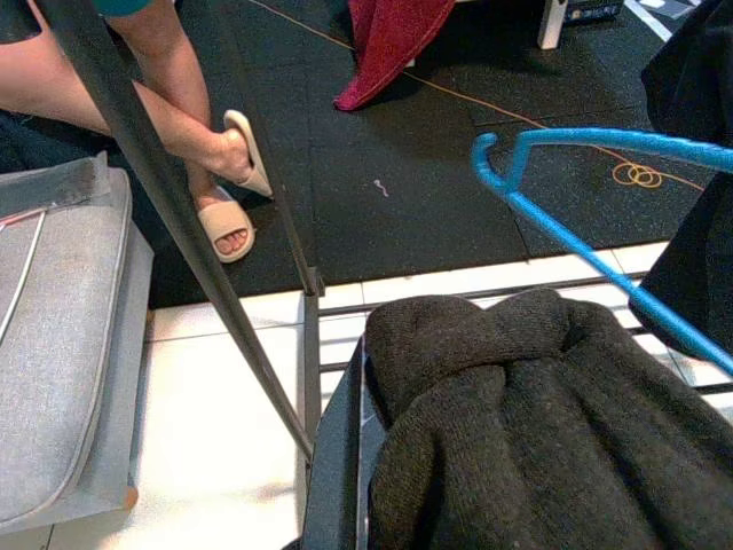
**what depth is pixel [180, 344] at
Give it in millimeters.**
About 916mm from the camera.

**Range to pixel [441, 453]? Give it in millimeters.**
Depth: 65mm.

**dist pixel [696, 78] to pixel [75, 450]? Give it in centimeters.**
Around 69.2cm, point to point.

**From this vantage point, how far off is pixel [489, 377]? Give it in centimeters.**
Looks like 7.4cm.

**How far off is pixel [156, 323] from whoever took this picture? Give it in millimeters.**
The depth is 947mm.

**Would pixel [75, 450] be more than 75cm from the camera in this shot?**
No

